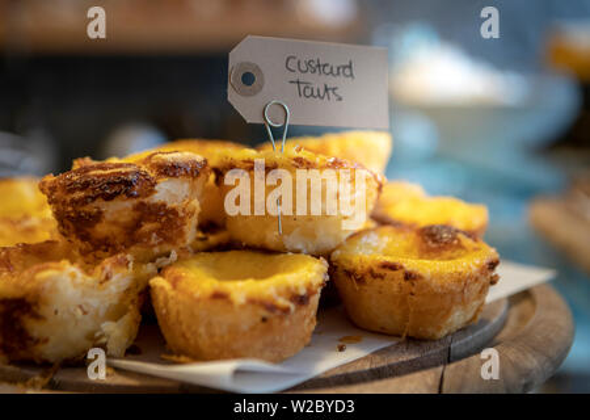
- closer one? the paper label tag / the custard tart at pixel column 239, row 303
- the custard tart
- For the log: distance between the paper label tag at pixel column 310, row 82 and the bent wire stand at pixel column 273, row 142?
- 1.3 inches
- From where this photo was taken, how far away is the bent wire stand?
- 16.0 inches
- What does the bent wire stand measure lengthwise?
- 2.4 inches
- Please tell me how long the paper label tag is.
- 2.9 inches
